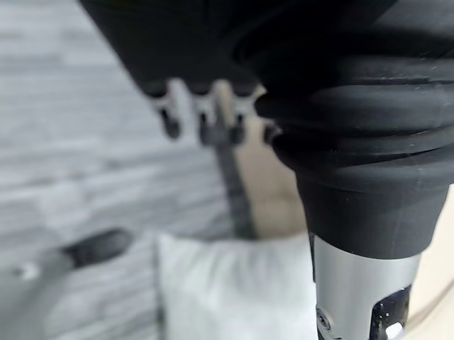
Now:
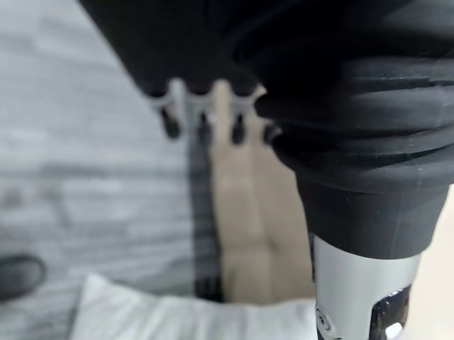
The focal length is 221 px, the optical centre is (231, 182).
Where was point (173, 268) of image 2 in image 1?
[216, 223]
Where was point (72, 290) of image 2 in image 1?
[150, 246]
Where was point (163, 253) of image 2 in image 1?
[206, 213]
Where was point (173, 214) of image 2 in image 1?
[207, 182]
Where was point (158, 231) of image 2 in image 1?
[199, 198]
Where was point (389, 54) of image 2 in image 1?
on the gripper
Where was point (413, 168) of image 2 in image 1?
on the gripper
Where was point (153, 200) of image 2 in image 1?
[190, 174]
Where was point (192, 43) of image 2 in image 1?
on the gripper
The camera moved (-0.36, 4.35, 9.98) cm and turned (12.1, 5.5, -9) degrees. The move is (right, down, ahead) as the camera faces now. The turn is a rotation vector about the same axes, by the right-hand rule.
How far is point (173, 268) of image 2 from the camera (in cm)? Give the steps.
Match in image 1: (216, 223)
Lens distortion: small
Corrected for the turn = (216, 223) rotated by (-12.1, -5.5, 9) degrees = (182, 270)
Parallax in x = 182 - 173 = 9 px, too small to triangulate
Depth ~ 49.7 cm
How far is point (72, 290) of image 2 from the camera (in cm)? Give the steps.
Match in image 1: (150, 246)
Lens distortion: small
Corrected for the turn = (150, 246) rotated by (-12.1, -5.5, 9) degrees = (102, 287)
Parallax in x = 102 - 72 = 30 px
Pixels from centre = 102 - 231 = -129 px
Depth = (focal length * move right - pixels from centre * move ahead) / parallax = (221 * (-0.36) - (-129) * 9.98) / 30 = (-79.56 - (-1287.42)) / 30 = 1207.86 / 30 = 40.3 cm
